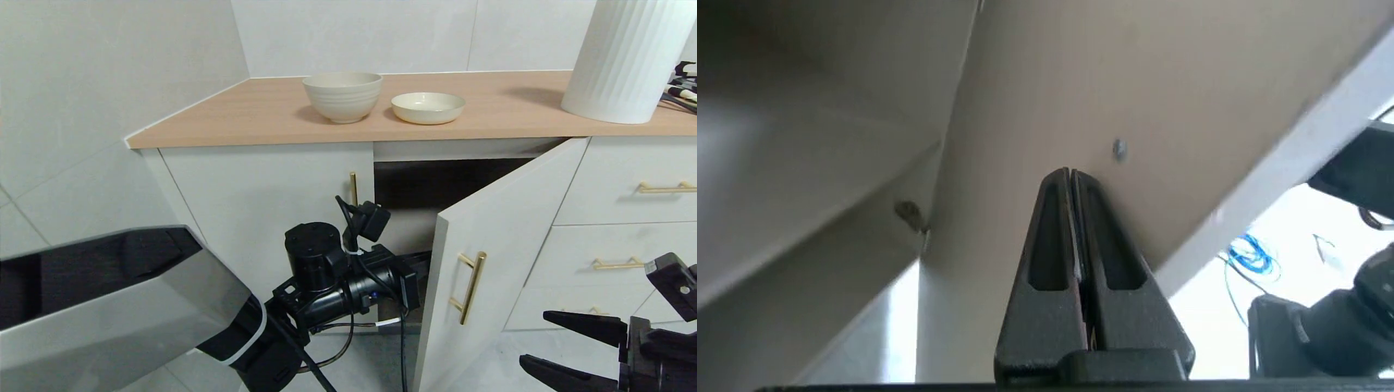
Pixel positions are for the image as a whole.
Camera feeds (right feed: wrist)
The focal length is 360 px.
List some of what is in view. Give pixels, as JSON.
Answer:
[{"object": "small screw", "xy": [1120, 151]}]

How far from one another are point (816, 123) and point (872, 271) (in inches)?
10.69

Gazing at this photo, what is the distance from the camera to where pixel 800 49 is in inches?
19.21

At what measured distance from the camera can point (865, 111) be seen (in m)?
0.47

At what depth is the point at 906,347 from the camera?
651 mm

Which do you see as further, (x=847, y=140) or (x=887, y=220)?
(x=887, y=220)

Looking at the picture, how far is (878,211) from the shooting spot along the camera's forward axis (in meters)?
0.61

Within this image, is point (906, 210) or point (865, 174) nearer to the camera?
point (865, 174)

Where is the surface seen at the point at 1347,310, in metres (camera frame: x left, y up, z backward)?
(-0.325, -0.117, -0.373)

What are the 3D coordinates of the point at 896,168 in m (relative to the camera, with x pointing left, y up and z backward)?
(0.178, 0.039, -0.425)

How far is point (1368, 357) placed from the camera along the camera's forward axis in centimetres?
35.5

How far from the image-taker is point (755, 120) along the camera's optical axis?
1.286ft

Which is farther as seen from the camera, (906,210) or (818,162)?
(906,210)

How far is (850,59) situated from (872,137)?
0.12 m

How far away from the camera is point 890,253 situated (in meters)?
0.63

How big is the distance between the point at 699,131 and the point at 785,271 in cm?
25.9

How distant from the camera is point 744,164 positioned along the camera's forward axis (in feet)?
1.14

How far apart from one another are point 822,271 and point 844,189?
0.858 feet
